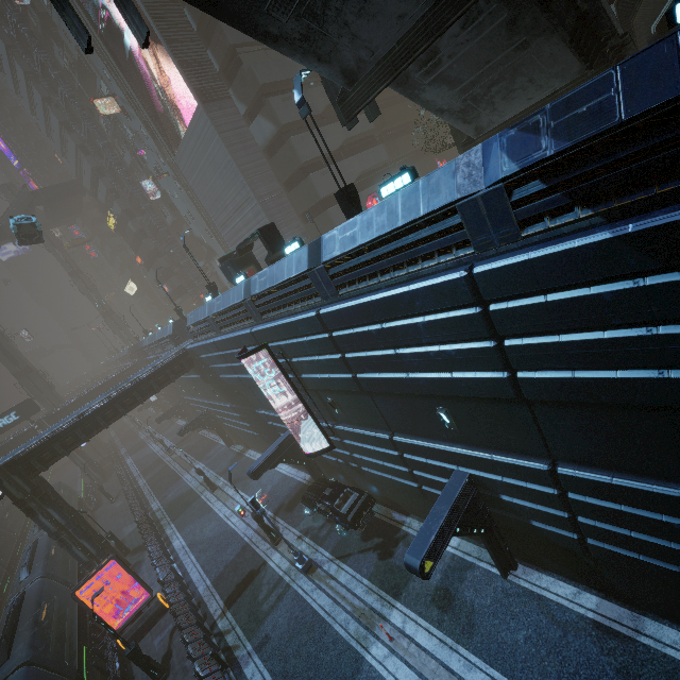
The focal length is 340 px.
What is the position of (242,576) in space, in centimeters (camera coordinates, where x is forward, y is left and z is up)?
(1964, 562, -1366)

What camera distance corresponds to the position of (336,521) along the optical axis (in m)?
17.8

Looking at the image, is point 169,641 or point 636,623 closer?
point 636,623

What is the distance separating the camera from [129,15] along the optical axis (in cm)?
742

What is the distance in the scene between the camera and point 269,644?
1531 centimetres

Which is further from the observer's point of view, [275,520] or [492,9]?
[275,520]

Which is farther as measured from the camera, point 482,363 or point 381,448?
point 381,448

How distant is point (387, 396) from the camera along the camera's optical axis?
41.7ft

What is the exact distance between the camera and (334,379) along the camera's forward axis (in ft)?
46.5

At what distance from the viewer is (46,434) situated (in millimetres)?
21781

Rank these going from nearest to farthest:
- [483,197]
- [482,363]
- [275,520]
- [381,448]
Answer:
[483,197], [482,363], [381,448], [275,520]

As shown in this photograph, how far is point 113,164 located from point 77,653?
4713cm

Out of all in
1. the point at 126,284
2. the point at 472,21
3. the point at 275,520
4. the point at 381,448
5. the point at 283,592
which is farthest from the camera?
the point at 126,284

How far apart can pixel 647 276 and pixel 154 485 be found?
44.9 m

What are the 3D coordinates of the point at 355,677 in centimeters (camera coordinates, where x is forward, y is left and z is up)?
(1255, -57, -1246)

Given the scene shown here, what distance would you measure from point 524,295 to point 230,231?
1286 inches

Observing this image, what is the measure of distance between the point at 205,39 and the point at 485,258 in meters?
32.7

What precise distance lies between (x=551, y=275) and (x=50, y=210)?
2870 inches

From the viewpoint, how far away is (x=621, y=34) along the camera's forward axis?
11.6 metres

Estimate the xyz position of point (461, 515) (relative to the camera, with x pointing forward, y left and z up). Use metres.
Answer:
(11.14, -3.99, -5.76)

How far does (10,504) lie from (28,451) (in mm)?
37295

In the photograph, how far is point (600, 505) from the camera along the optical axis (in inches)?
344

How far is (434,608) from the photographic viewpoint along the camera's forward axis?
13.2 m
